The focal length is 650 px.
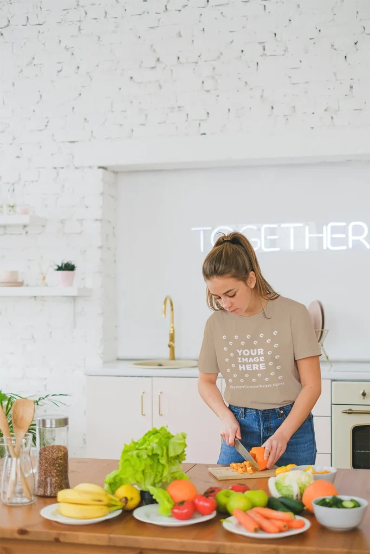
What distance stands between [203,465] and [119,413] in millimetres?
1827

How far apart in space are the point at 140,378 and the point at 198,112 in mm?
1772

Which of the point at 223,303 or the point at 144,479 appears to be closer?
the point at 144,479

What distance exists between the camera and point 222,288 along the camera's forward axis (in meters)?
2.34

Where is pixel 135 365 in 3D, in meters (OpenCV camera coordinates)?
(-0.32, 0.58, 4.22)

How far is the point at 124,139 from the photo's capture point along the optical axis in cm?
441

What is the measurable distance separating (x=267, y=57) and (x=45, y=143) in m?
1.60

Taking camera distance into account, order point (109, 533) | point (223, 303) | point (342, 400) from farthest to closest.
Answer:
point (342, 400)
point (223, 303)
point (109, 533)

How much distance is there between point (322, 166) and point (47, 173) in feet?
6.12

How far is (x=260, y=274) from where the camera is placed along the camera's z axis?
2438mm

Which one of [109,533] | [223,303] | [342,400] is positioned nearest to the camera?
[109,533]

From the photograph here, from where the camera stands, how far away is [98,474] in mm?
2129

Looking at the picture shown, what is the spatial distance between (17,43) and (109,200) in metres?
1.28

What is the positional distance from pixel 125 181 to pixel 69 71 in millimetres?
839

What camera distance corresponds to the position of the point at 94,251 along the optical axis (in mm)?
4430

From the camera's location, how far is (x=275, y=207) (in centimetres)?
447

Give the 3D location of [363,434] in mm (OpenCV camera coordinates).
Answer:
(1013, 898, 3717)

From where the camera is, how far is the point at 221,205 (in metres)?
4.56

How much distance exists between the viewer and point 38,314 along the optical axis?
14.8 ft

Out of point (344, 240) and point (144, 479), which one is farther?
point (344, 240)

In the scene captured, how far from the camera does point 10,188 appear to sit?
14.8 feet

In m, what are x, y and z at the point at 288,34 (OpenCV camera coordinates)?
(0.67, -1.57, 4.23)

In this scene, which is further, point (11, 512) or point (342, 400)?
point (342, 400)
